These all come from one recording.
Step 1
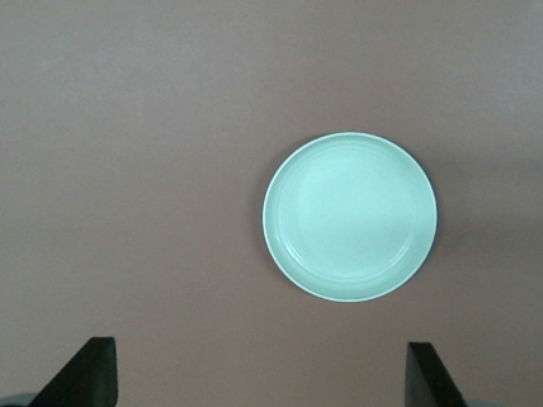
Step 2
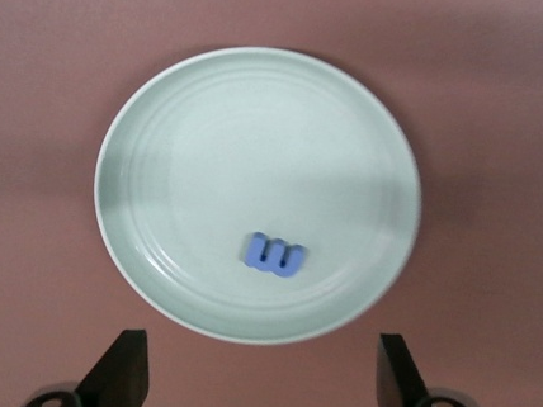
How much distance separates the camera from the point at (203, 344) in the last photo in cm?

38.4

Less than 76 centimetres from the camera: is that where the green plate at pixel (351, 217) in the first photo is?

Yes

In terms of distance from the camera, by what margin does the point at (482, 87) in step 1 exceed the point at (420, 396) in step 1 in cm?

42.0

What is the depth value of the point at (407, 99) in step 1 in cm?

56.0

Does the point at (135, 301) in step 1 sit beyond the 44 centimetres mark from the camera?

Yes

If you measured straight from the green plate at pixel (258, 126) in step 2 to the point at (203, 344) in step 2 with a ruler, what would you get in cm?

17.9

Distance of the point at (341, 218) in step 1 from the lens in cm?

58.6

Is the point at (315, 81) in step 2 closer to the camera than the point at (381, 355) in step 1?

Yes

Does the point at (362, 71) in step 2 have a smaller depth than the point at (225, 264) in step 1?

Yes

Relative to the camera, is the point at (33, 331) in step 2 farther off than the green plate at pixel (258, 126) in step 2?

Yes

